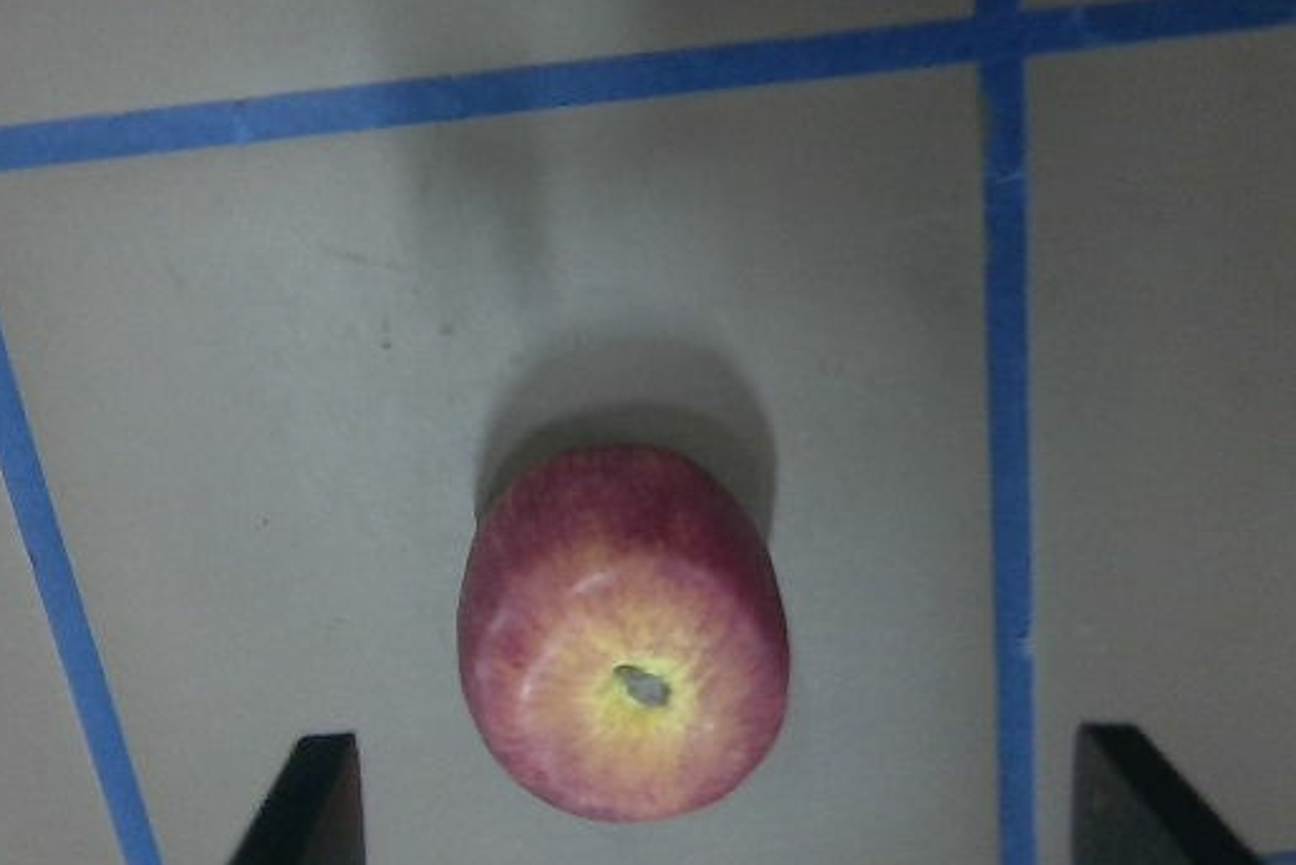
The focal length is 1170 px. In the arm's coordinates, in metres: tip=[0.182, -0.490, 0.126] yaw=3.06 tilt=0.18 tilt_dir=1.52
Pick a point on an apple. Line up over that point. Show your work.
Apple: at (621, 621)
Spot straight below the gripper: (678, 493)
Error right in the image ≈ -0.012 m
Error up in the image ≈ -0.019 m
Image right, in the arm's axes = (cos(yaw), sin(yaw)) = (cos(3.06), sin(3.06)) = (-0.997, 0.082)
Image up, in the arm's axes = (-sin(yaw), cos(yaw)) = (-0.082, -0.997)
Move = error right * image right + error up * image up = -0.012 * (-0.997, 0.082) + (-0.019) * (-0.082, -0.997) = (0.014, 0.018) m
Target = tip + move = (0.182, -0.490) + (0.014, 0.018) = (0.196, -0.472) m
Distance to move = sqrt(0.014^2 + 0.018^2) = 0.023 m
Lined up already (within 0.02 m)? 0.023 >= 0.02, so no
